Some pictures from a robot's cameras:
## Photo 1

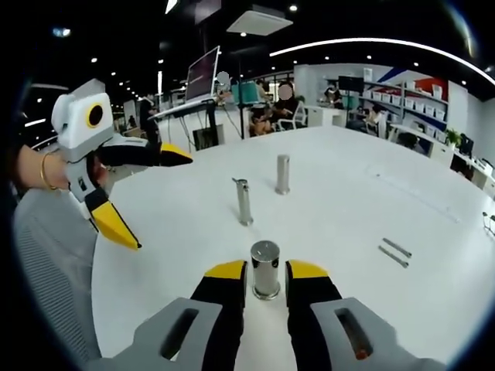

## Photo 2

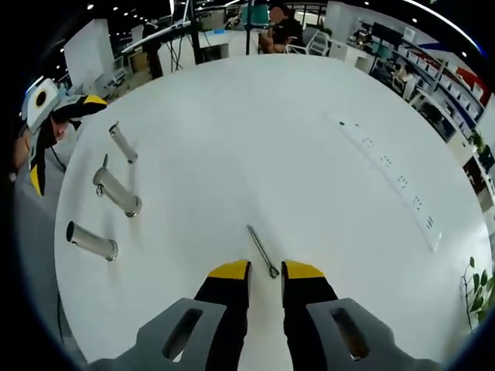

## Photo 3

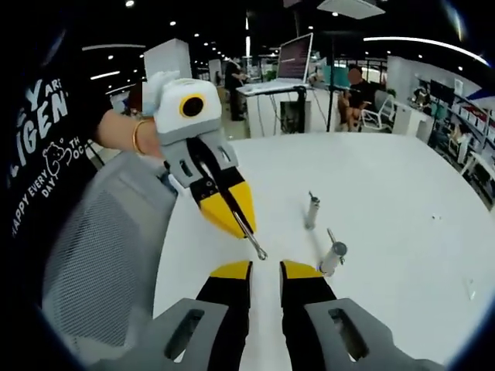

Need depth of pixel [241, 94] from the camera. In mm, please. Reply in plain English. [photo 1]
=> Pixel [241, 94] sits 1617mm from the camera.
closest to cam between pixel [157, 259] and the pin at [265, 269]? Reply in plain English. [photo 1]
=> Of pixel [157, 259] and the pin at [265, 269], nearest the camera position is the pin at [265, 269].
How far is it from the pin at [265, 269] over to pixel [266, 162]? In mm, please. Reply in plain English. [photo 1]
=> The distance from the pin at [265, 269] to pixel [266, 162] is 323mm.
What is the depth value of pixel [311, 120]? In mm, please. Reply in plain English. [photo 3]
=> From the lens, pixel [311, 120] is about 1976mm away.
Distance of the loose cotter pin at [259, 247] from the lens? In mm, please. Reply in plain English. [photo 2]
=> The distance between the lens and the loose cotter pin at [259, 247] is 135mm.
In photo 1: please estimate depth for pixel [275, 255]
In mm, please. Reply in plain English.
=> From the lens, pixel [275, 255] is about 100mm away.
